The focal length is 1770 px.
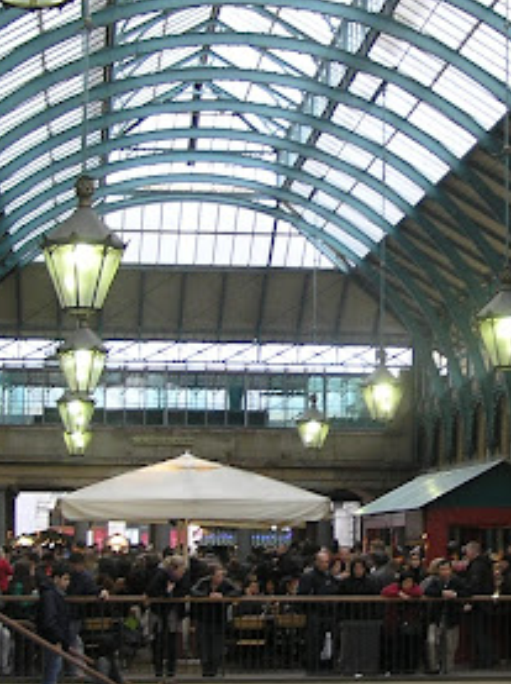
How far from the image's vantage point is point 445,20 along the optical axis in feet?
119

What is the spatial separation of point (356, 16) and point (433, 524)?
10.6 meters

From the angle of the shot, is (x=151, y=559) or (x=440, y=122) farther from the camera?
(x=440, y=122)

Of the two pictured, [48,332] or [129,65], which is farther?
[48,332]

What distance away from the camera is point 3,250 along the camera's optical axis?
50.6 metres

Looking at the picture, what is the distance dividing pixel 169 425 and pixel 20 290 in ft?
23.4

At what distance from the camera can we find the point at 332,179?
56.4m

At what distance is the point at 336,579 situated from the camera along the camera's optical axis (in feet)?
82.2

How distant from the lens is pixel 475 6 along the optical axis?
100.0 ft

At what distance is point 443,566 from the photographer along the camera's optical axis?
2513 centimetres

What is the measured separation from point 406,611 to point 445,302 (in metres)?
28.8

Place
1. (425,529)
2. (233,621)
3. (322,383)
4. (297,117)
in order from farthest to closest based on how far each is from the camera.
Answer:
(322,383)
(297,117)
(425,529)
(233,621)

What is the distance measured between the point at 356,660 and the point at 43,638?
171 inches

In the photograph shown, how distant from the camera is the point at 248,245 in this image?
212ft

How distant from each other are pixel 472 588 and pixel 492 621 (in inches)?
20.6

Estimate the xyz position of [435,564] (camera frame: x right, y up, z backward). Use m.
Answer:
(2.59, -3.20, -25.43)

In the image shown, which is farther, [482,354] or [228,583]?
[482,354]

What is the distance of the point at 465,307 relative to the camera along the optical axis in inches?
1978

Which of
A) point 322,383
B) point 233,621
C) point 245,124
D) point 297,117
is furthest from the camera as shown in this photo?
point 322,383

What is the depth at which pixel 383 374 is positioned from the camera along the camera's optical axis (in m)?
36.8

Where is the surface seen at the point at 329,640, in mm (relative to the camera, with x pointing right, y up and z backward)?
(1008, -4067, -24109)

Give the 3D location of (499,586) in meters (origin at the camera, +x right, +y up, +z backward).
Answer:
(3.50, -3.50, -25.21)

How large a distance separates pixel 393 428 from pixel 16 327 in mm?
13789
